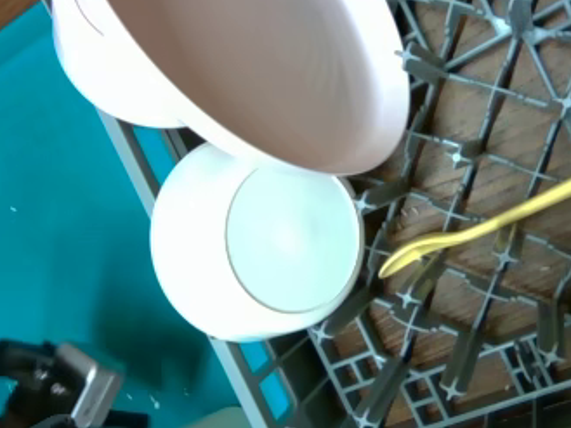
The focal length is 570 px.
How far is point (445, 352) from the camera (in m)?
0.370
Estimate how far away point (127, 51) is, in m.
0.184
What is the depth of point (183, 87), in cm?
19.2
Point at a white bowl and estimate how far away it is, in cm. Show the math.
Pixel: (257, 226)
Opposite edges: (151, 225), (356, 278)
Size in the image = sqrt((356 - 151)^2 + (278 - 225)^2) = 212 px
True size: about 11.1 cm
Distance from the camera = focal length * true size / size in the image = 570 * 11.1 / 212 = 29.8 cm
